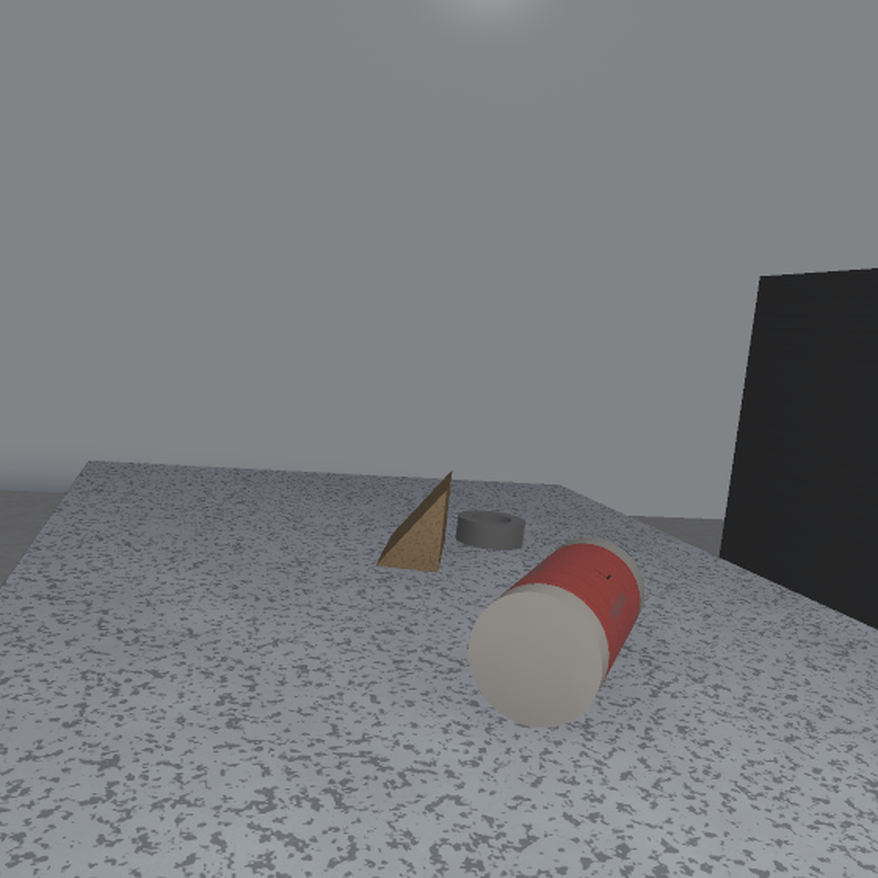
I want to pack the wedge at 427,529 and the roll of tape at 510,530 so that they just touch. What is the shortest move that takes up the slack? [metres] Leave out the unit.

0.01

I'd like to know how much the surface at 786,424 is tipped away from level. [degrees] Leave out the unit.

90

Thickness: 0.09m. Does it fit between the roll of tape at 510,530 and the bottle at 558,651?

Yes.

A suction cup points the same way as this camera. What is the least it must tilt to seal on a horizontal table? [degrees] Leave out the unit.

83

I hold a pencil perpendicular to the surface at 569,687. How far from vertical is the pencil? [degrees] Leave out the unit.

90

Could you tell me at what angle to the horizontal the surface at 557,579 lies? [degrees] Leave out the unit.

0

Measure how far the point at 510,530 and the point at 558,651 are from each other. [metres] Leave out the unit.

0.30

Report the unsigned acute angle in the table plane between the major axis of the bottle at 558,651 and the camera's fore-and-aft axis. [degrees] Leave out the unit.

21

